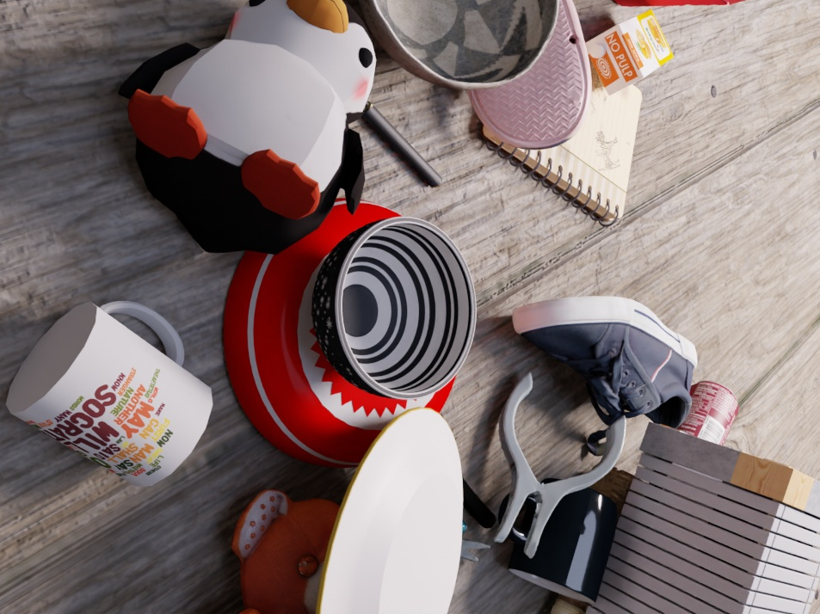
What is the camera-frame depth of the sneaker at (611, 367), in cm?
79.2
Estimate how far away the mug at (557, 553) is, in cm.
75.3
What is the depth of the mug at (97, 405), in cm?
48.0
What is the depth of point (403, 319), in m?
0.51
